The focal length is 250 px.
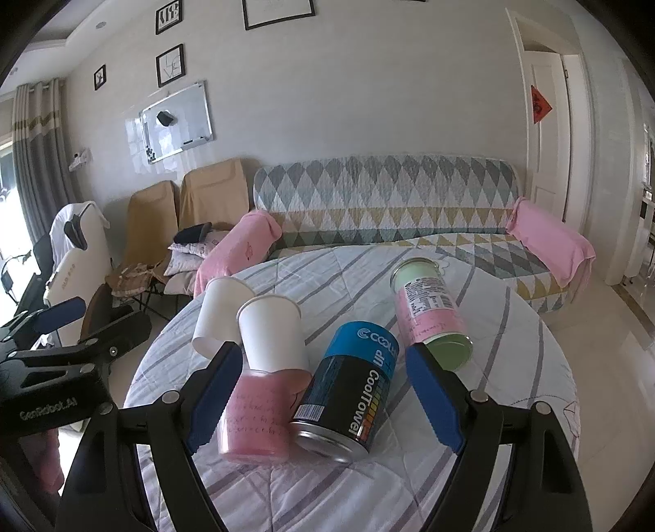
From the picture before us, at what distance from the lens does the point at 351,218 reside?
1288 millimetres

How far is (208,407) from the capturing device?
74mm

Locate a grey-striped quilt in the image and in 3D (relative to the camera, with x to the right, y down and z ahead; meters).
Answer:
(511,368), at (0.199, 0.094, 0.201)

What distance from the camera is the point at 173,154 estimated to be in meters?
1.327

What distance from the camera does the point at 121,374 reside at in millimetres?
1137

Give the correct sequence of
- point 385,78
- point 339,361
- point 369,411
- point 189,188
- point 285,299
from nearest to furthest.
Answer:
point 369,411
point 339,361
point 285,299
point 385,78
point 189,188

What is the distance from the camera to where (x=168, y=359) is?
0.276m

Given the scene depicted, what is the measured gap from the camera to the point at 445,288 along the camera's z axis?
0.810 ft

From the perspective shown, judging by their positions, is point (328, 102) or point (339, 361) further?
point (328, 102)

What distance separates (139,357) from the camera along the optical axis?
1.270 meters

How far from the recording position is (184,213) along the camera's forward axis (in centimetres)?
143.5

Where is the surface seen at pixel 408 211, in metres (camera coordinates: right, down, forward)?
(0.446, -0.364, 1.244)

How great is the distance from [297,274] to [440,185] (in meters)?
1.139

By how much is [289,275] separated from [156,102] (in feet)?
5.838

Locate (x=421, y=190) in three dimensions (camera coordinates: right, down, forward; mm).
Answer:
(520, -475, 1207)

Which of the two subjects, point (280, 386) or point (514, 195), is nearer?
point (280, 386)

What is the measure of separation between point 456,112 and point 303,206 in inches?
43.15

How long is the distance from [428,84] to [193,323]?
1591 millimetres
